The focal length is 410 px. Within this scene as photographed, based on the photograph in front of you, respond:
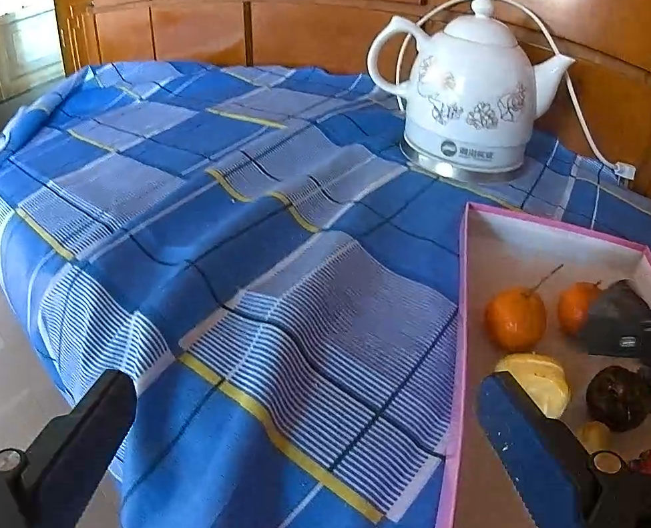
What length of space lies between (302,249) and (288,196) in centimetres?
6.1

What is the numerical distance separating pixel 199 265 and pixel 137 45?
1.052m

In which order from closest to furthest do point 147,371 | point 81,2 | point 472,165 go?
point 147,371, point 472,165, point 81,2

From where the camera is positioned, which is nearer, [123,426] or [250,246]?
[123,426]

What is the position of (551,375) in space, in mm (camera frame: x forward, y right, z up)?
(194, 124, -61)

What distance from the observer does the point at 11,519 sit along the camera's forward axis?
44mm

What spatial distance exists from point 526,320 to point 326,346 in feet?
0.403

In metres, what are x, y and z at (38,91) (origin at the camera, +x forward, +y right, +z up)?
(2.992, -2.760, 1.660)

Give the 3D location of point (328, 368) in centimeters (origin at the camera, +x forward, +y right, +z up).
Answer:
(23.4, 0.2, -6.1)

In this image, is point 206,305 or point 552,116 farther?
point 552,116

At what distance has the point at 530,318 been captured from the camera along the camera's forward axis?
22.6cm

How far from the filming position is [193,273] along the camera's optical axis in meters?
0.266

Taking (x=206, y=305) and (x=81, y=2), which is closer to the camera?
(x=206, y=305)

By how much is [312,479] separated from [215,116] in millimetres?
511

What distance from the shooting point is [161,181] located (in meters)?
0.408

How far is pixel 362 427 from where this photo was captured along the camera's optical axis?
0.207m

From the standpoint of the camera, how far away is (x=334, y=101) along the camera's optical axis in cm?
59.0

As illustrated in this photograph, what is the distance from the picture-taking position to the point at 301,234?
0.337m

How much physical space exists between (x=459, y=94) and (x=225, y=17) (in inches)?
24.91

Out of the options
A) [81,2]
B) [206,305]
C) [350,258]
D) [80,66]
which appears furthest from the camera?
[80,66]

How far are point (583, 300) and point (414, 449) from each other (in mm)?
149

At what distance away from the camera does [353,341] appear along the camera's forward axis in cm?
25.1

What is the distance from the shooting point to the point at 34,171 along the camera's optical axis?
435 millimetres
